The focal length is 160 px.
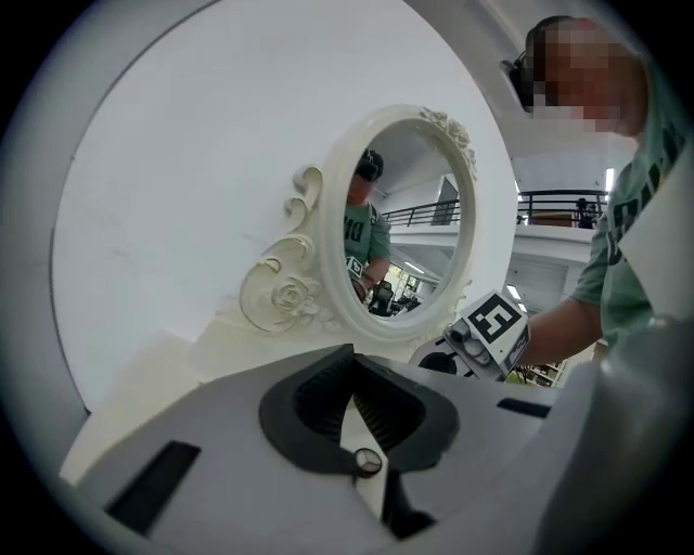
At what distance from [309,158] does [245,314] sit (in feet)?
1.034

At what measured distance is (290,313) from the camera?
11.25 inches

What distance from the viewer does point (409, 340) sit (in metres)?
0.441

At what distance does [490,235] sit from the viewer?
57.5 centimetres

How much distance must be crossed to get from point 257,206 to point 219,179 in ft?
0.295

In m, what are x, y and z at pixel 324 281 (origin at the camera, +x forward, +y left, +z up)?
(0.304, 0.044, -0.008)

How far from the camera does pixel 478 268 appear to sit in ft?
1.829

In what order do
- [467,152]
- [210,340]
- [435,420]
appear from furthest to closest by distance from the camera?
[467,152] > [210,340] > [435,420]

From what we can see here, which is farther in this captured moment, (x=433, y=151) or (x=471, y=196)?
(x=471, y=196)

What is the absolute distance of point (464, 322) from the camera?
186 mm

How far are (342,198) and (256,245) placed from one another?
7.08 inches

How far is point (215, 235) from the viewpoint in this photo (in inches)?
9.64

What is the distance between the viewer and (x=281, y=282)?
27.0 centimetres

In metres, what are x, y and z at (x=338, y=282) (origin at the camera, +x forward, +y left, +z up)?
(0.309, 0.018, -0.011)

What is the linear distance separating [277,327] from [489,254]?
2.774 feet

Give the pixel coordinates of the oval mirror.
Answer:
(408,233)

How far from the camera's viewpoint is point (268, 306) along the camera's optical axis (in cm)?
26.8

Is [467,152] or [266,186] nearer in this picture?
[266,186]
